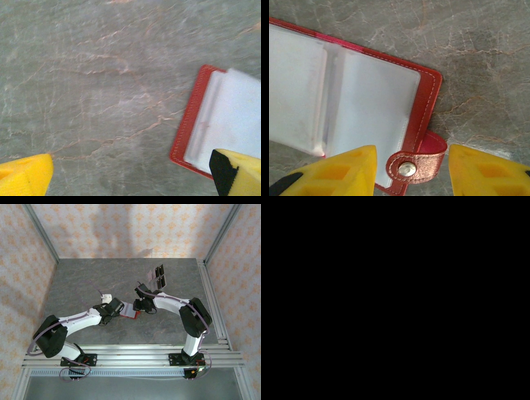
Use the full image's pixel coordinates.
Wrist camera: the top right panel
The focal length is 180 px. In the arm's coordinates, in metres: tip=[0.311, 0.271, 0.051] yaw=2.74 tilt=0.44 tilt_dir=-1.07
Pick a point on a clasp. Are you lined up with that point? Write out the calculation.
Clasp: at (409, 169)
Spot straight below the gripper: (413, 150)
Offset right in the picture ≈ -0.002 m
Offset up in the picture ≈ -0.011 m
Picture right, in the arm's axes = (cos(yaw), sin(yaw)) = (cos(2.74), sin(2.74)) = (-0.920, 0.391)
Picture up, in the arm's axes = (-sin(yaw), cos(yaw)) = (-0.391, -0.920)
Move = offset right × picture right + offset up × picture up = -0.002 × (-0.920, 0.391) + (-0.011) × (-0.391, -0.920) = (0.006, 0.009) m
Goal = tip + move = (0.311, 0.271) + (0.006, 0.009) = (0.317, 0.280) m
Length of the move = √(0.006² + 0.009²) = 0.011 m
Lined up (within 0.02 m)? 0.011 < 0.02, so yes
